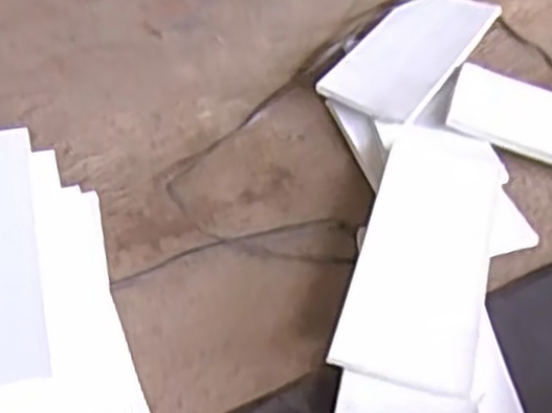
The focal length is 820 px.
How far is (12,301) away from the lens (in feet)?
2.193

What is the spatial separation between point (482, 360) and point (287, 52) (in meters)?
0.504

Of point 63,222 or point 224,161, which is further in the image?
point 224,161

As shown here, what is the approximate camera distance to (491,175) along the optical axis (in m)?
0.886

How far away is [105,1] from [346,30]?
35.0 cm

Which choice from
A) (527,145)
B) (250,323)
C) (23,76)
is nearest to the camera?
(250,323)

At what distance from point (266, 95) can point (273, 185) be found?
15.6cm

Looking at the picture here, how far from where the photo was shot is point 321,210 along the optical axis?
34.76 inches

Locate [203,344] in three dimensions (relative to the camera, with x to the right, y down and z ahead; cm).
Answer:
(-6.9, 13.3, 78.9)

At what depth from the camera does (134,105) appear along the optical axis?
100.8 cm

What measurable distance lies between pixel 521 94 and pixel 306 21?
300 mm

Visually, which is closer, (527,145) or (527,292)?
(527,292)

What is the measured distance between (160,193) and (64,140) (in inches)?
6.45

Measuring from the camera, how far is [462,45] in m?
1.030

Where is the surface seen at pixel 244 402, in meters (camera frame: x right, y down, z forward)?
(-0.029, 0.179, 0.754)

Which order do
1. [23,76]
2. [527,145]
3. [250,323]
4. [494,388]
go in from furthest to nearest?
1. [23,76]
2. [527,145]
3. [250,323]
4. [494,388]

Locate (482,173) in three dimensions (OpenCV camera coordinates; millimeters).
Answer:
(218, -36, 885)

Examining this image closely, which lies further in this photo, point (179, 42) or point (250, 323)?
point (179, 42)

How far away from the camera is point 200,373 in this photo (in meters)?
0.771

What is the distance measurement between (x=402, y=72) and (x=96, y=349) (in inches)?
20.11

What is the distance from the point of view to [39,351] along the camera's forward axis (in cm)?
64.0

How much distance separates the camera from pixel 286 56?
1.064 m

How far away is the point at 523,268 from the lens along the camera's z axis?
33.20 inches
